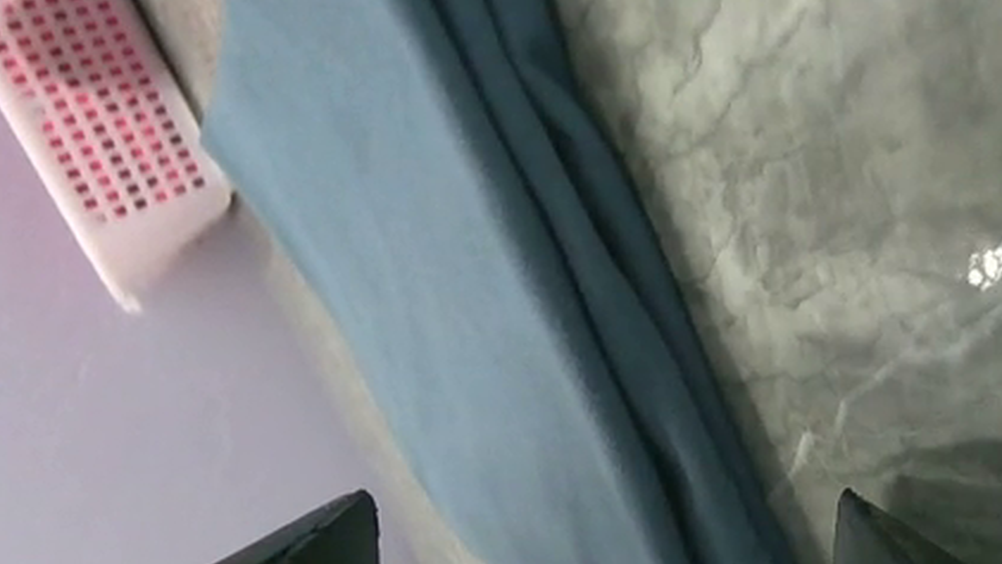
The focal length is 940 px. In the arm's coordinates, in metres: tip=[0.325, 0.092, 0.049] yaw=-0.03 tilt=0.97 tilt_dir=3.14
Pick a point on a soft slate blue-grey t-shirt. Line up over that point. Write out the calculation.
Soft slate blue-grey t-shirt: at (403, 122)
Where the gripper would land: (784, 413)
Gap right in the image: about -0.080 m
Gap up in the image: about 0.025 m
Image right, in the arm's axes = (cos(yaw), sin(yaw)) = (cos(-0.03), sin(-0.03)) = (1.000, -0.030)
Image up, in the arm's axes = (-sin(yaw), cos(yaw)) = (0.030, 1.000)
Move = gap right * image right + gap up * image up = -0.080 * (1.000, -0.030) + 0.025 * (0.030, 1.000) = (-0.079, 0.027) m
Goal = tip + move = (0.325, 0.092) + (-0.079, 0.027) = (0.246, 0.119) m
Length of the move = sqrt((-0.079)^2 + 0.027^2) = 0.083 m
Lined up to begin with (within 0.02 m)? 0.083 >= 0.02, so no
